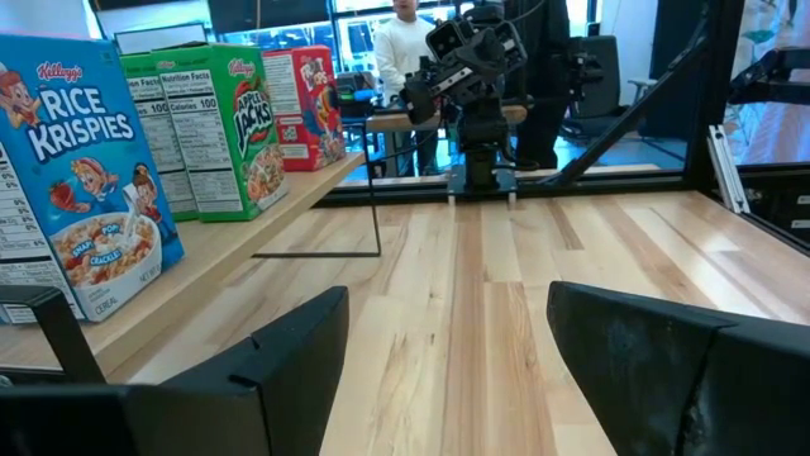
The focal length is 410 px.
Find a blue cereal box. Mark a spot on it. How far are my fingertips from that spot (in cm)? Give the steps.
Where the fingertips would meet: pixel (446, 303), depth ≈ 11.0 cm
Blue cereal box: pixel (89, 232), depth ≈ 18.5 cm
Ahead = object depth - fingertip depth = 18.5 - 11.0 = 7.5 cm
Right of the fingertips ≈ -15.6 cm
Down from the fingertips ≈ -1.9 cm
Total distance = sqrt(ahead^2 + right^2 + down^2) = sqrt(7.5^2 + (-15.6)^2 + (-1.9)^2) = 17.4 cm
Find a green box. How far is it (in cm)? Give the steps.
Position in the image: (139, 63)
Edges: (135, 55), (187, 219)
Size in the image = sqrt((187 - 135)^2 + (219 - 55)^2) = 172 px
Physical size ≈ 11.8 cm
Distance from the camera = focal length * physical size / size in the image = 410 * 11.8 / 172 = 28.1 cm
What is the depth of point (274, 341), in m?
0.072
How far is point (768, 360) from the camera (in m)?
0.048
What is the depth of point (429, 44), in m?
0.588
